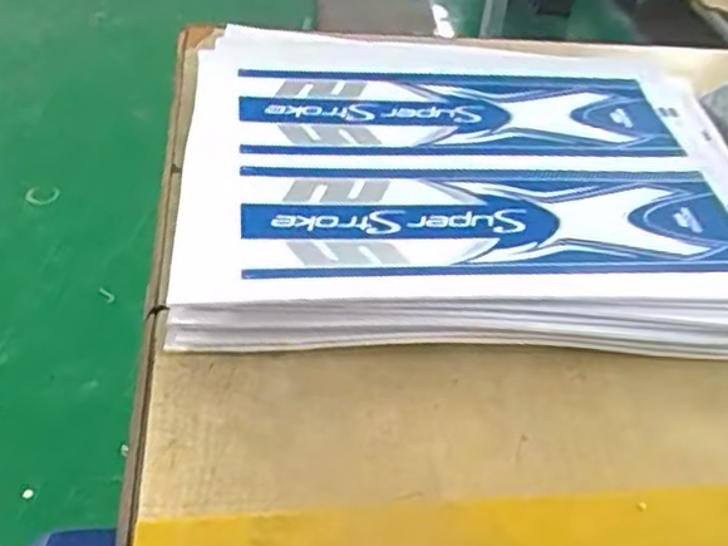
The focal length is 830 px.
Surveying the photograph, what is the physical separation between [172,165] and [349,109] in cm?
11.0

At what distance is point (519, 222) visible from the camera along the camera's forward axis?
1.423ft

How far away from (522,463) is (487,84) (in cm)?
27.1

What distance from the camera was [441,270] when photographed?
0.397 metres

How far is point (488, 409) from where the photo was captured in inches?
14.47

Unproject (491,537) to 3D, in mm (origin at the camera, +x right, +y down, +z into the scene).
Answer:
(49, 101, 315)

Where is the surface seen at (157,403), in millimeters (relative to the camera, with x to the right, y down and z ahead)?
(-90, 57, 362)

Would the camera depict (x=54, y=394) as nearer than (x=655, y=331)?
No

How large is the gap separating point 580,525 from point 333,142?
0.256 metres

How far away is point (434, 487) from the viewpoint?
1.107 ft

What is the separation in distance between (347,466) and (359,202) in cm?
15.3

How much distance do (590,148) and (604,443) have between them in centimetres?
20.0

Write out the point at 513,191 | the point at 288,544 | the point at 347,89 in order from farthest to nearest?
the point at 347,89
the point at 513,191
the point at 288,544

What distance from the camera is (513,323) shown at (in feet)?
1.258

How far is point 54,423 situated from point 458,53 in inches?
51.72

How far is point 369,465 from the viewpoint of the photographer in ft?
1.113

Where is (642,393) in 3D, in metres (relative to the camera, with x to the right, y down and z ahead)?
(0.129, 0.056, 0.383)

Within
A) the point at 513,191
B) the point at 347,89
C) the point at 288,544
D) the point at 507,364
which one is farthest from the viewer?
the point at 347,89

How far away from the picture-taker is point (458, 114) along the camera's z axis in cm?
50.5

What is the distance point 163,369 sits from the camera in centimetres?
37.5

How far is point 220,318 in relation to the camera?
378mm

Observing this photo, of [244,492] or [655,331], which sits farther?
[655,331]

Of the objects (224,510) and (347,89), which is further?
(347,89)
